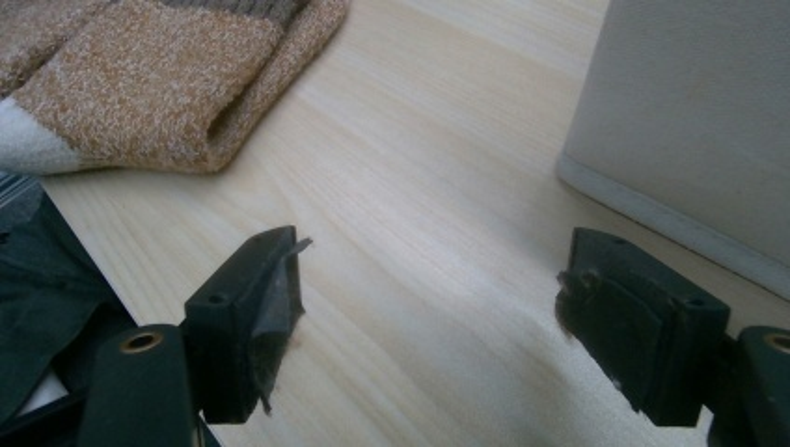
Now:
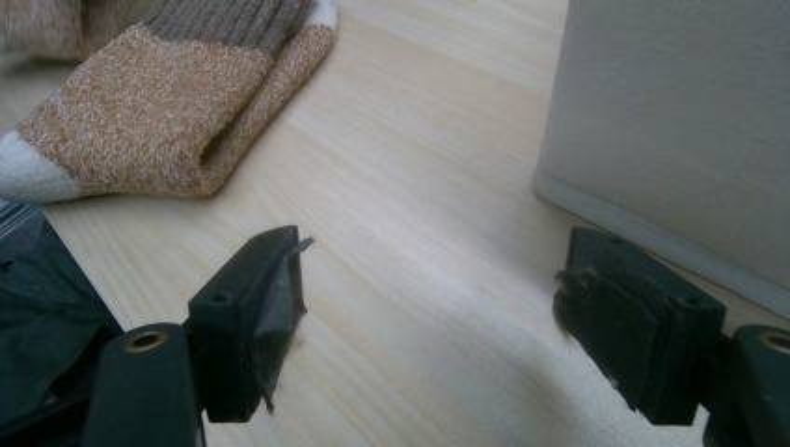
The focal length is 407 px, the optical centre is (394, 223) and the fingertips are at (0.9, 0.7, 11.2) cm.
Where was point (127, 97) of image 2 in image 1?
[130, 66]
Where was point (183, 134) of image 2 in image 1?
[190, 106]
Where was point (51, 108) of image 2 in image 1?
[49, 75]
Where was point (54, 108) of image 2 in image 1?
[53, 75]
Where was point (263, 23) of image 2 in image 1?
out of view
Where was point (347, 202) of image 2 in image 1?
[360, 182]
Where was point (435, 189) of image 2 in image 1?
[453, 171]
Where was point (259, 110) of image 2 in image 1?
[269, 84]
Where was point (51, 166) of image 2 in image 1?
[50, 136]
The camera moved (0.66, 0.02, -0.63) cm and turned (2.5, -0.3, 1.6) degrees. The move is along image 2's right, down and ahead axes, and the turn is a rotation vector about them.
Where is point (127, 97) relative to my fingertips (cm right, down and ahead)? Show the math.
Match in image 1: (130, 66)
Lens distortion: small
Without the rotation = (130, 66) rotated by (-2.5, 0.3, -1.6) degrees = (133, 94)
Shift in x = 133 - 127 = 6 px, too small to triangulate
Estimated depth ~ 18.9 cm
Right of the camera = (x - centre x) * depth / focal length = (127 - 394) * 18.9 / 407 = -12.4 cm
Down from the camera = (y - centre y) * depth / focal length = (97 - 223) * 18.9 / 407 = -5.9 cm
Offset = (right, down, depth) - fingertips = (-12.4, -5.9, 18.9) - (0.9, 0.7, 11.2) = (-13.3, -6.6, 7.7) cm
Between the fingers? no
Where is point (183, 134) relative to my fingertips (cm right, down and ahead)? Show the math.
Match in image 1: (190, 106)
Lens distortion: small
Without the rotation = (190, 106) rotated by (-2.5, 0.3, -1.6) degrees = (192, 131)
Shift in x = 192 - 183 = 9 px, too small to triangulate
Estimated depth ~ 16.7 cm
Right of the camera = (x - centre x) * depth / focal length = (183 - 394) * 16.7 / 407 = -8.7 cm
Down from the camera = (y - centre y) * depth / focal length = (134 - 223) * 16.7 / 407 = -3.7 cm
Offset = (right, down, depth) - fingertips = (-8.7, -3.7, 16.7) - (0.9, 0.7, 11.2) = (-9.6, -4.4, 5.5) cm
Between the fingers? no
